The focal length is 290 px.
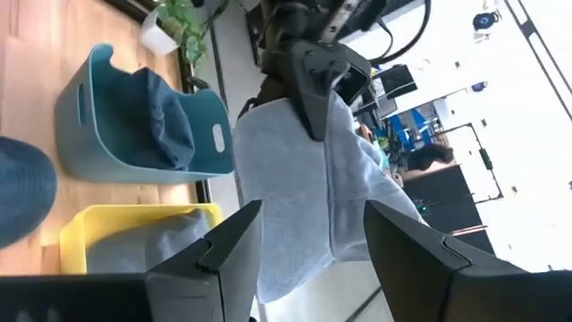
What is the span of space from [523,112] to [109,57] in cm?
429.8

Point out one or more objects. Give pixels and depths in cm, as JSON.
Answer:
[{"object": "dark blue hat", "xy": [165, 121], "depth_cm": 44.8}]

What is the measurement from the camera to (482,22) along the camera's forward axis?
368.6cm

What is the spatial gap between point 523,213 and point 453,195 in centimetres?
80.0

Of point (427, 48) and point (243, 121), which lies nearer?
point (243, 121)

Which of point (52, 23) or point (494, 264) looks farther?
point (52, 23)

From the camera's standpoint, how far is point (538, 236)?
336.0 cm

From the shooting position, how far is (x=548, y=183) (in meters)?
3.319

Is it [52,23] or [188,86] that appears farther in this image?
[188,86]

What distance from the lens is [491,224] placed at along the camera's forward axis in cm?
359.2

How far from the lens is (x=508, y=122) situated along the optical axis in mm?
3518

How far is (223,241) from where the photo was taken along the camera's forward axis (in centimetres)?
7.1

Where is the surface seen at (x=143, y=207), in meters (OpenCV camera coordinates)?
(-0.227, 0.069, 0.439)

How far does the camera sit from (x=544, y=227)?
3335mm

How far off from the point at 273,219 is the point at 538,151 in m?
4.291

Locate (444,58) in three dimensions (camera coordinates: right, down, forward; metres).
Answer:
(2.096, -1.418, 3.951)

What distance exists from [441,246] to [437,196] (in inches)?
158.03

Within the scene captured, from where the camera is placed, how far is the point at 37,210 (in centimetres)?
34.0
